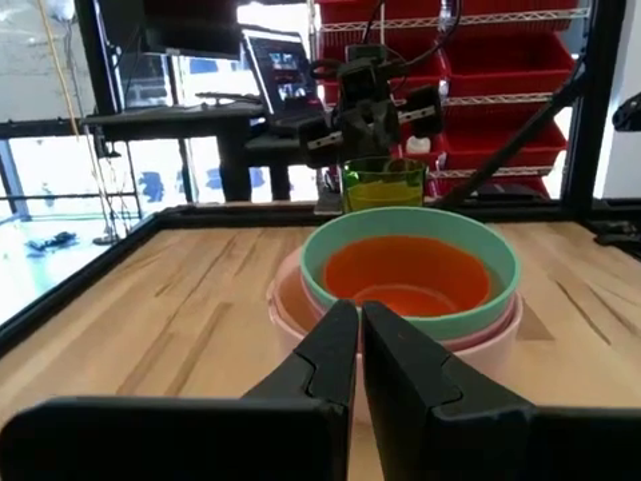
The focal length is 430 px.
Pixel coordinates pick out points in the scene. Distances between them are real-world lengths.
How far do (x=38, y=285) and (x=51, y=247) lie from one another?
0.657 m

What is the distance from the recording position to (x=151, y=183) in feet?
10.904

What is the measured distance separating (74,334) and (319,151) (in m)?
0.362

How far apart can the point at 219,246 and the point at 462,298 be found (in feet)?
1.487

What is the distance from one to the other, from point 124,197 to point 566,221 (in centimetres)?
325.5

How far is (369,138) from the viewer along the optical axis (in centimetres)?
54.2

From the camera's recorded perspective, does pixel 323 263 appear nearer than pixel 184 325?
Yes

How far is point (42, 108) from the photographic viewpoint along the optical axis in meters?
3.177

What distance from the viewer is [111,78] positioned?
44.77 inches

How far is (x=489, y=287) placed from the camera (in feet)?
1.006

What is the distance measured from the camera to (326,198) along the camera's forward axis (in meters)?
0.848

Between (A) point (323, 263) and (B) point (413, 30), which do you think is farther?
(B) point (413, 30)

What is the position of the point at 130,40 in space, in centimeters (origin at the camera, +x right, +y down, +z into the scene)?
(-49.2, -51.5, 110.8)

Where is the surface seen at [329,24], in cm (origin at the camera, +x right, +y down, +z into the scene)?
(4.1, -105.3, 211.5)

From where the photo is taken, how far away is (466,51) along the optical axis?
2.325 metres

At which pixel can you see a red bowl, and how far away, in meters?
(399, 271), 0.380 meters

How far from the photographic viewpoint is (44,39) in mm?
3010
